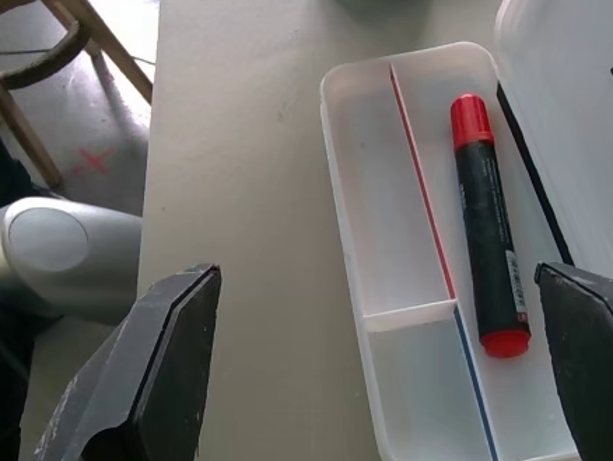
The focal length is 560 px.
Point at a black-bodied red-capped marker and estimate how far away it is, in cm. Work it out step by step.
Position in the image: (501, 311)
Edges: (466, 228), (509, 222)
Size in the image = sqrt((509 - 466)^2 + (228 - 222)^2) = 43 px
Real size: about 1.7 cm
Depth = focal length * real size / size in the image = 560 * 1.7 / 43 = 22.1 cm
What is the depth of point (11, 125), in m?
1.071
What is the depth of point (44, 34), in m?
1.415
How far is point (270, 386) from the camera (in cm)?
22.0
